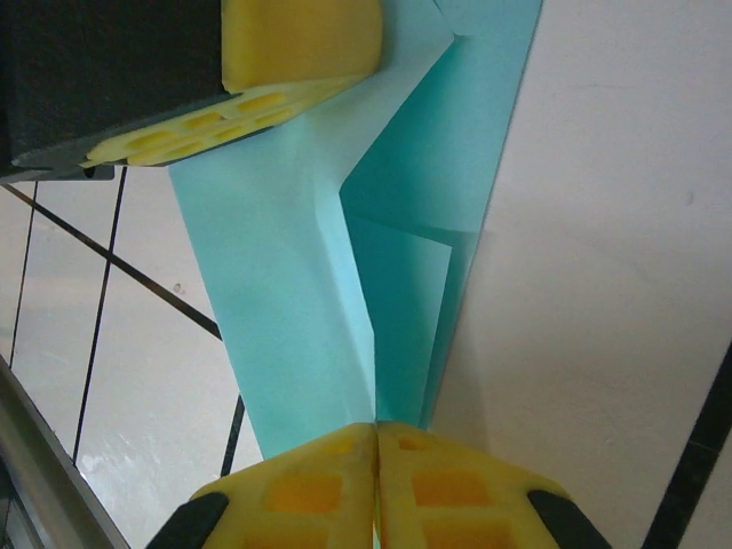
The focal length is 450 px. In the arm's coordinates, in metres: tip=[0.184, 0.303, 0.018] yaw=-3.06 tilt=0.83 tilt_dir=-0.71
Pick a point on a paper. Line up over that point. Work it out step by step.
Paper: at (285, 297)
Going straight down, the gripper lands at: (398, 437)
Gap right in the picture ~ -0.034 m
Gap up in the picture ~ 0.033 m
Picture right, in the arm's axes = (cos(yaw), sin(yaw)) = (cos(-3.06), sin(-3.06)) = (-0.997, -0.082)
Picture up, in the arm's axes = (-sin(yaw), cos(yaw)) = (0.082, -0.997)
Move = gap right * picture right + gap up * picture up = -0.034 * (-0.997, -0.082) + 0.033 * (0.082, -0.997) = (0.037, -0.030) m
New position = tip + move = (0.184, 0.303) + (0.037, -0.030) = (0.221, 0.273) m
Length of the move = sqrt(0.037**2 + (-0.030)**2) = 0.048 m
Lined up to begin with (within 0.02 m)? 0.048 >= 0.02, so no
